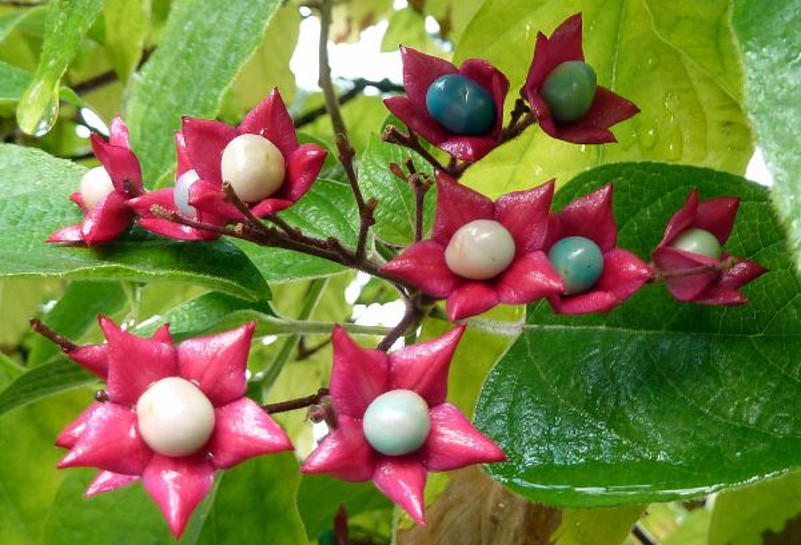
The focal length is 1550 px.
From the viewpoint of this photo, the teal blue berry near (x=461, y=106) is 15.7 cm away.
Of the round fruit near (x=175, y=417) and pixel (x=502, y=429), the shallower in depth is the round fruit near (x=175, y=417).
In this image, the depth of pixel (x=666, y=271) is roughly 15.2 cm.
